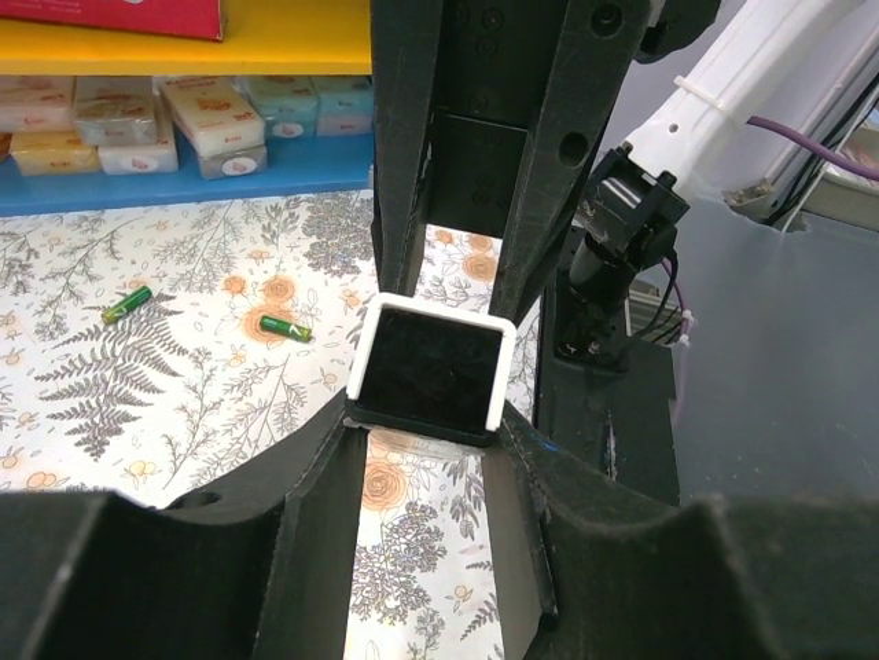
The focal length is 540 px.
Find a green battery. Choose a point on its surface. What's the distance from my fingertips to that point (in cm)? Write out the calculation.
Where the fingertips would meet: at (423, 400), depth ≈ 14.9 cm
Green battery: at (135, 299), depth ≈ 44.6 cm
Forward = object depth − fingertip depth = 44.6 − 14.9 = 29.7 cm
Right of the fingertips ≈ -24.3 cm
Down from the fingertips ≈ -4.8 cm
Distance = √(forward² + right² + down²) = √(29.7² + (-24.3)² + (-4.8)²) = 38.7 cm
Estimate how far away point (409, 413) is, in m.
0.098
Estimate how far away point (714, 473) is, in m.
0.440
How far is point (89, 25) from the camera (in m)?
0.445
